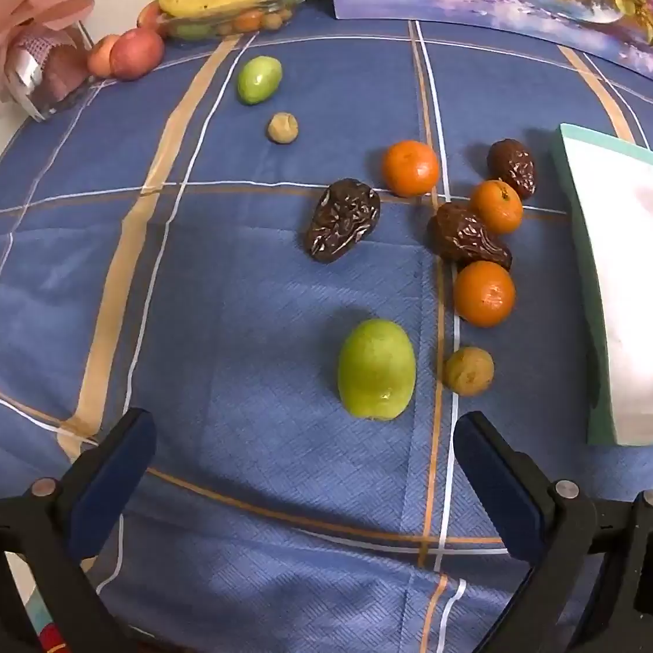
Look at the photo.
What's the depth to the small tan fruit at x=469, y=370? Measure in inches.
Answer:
6.3 inches
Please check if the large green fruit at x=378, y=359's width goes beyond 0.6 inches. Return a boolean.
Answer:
True
